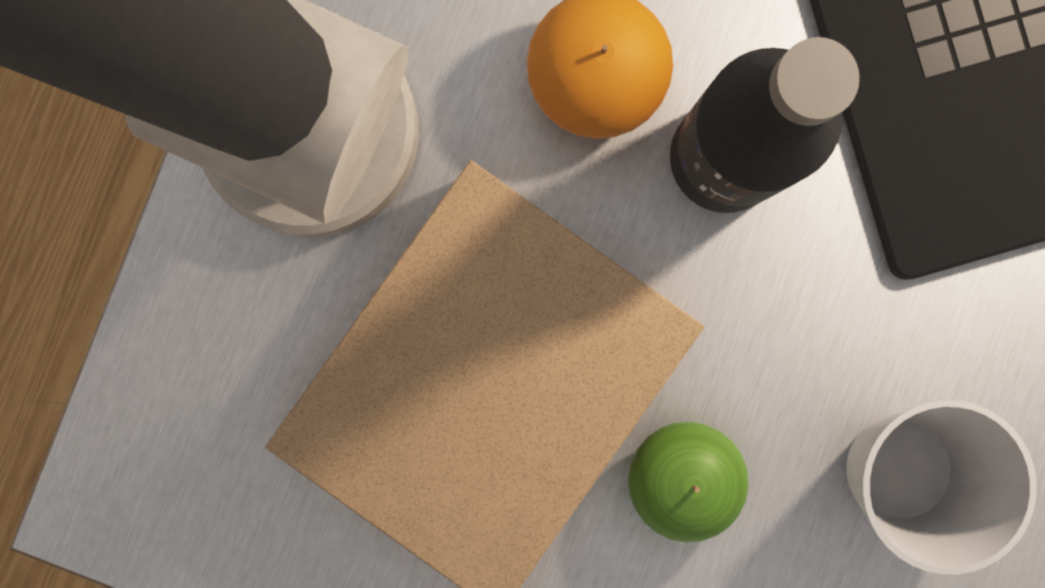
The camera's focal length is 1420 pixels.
Distance from camera: which is greater, the cup @ column 944, row 485 or the bottle @ column 763, row 124? Reply in plain English. My answer is the cup.
What's the distance to the surface at column 393, row 381 from the camera position? Reply in plain English. Roughly 690 mm from the viewpoint.
In terms of distance to the camera, which is greater: the surface at column 328, row 62 or the surface at column 642, row 461? Reply in plain English. The surface at column 642, row 461 is farther.
Please tell me the depth of the box @ column 484, row 385 as seen from the camera. Reply in plain English. The depth is 690 mm.
distance camera the surface at column 739, row 153
Reply in plain English. The surface at column 739, row 153 sits about 596 mm away.
